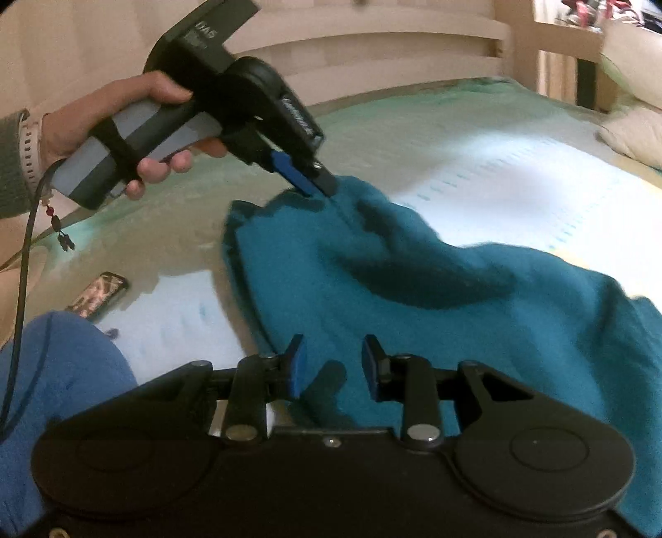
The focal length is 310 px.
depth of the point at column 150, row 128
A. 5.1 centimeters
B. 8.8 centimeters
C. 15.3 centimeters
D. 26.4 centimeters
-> C. 15.3 centimeters
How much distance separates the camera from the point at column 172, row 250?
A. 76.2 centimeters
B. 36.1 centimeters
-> B. 36.1 centimeters
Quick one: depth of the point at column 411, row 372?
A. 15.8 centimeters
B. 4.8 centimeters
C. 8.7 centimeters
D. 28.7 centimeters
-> C. 8.7 centimeters
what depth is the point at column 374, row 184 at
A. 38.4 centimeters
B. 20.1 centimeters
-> A. 38.4 centimeters
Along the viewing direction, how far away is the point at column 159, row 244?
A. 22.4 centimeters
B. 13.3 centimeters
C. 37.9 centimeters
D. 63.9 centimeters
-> C. 37.9 centimeters
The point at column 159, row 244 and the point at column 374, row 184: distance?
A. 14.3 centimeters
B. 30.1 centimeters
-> B. 30.1 centimeters
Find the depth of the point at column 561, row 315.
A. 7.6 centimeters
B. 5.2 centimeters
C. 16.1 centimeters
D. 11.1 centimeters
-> C. 16.1 centimeters
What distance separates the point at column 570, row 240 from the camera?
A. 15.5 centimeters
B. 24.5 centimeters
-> B. 24.5 centimeters
